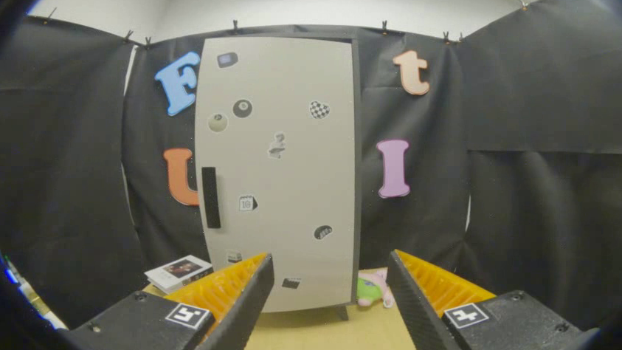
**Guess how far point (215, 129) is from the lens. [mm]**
472mm

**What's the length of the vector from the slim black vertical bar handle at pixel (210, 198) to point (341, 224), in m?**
0.289m

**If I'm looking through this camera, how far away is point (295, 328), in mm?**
619mm

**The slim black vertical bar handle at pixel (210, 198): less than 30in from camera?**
yes

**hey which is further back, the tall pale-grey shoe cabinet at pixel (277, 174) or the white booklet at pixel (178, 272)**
the white booklet

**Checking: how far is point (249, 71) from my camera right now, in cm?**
46.0cm

